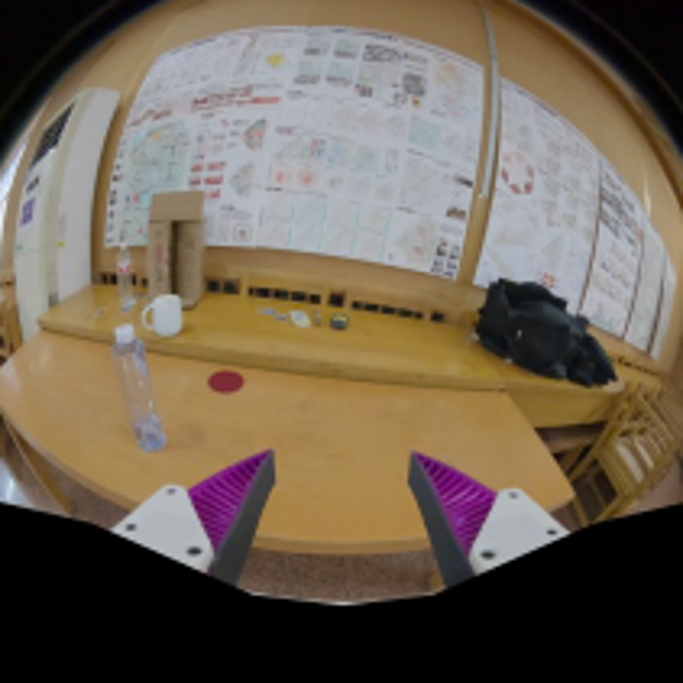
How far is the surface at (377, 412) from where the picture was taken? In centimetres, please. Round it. 64 cm
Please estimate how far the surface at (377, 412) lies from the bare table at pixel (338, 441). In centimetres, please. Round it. 14 cm
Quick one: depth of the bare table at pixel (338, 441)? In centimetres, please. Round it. 54 cm
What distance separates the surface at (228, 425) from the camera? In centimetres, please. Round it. 52 cm
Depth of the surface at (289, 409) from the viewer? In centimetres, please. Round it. 60 cm
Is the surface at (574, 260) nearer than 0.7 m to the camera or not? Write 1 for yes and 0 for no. 0
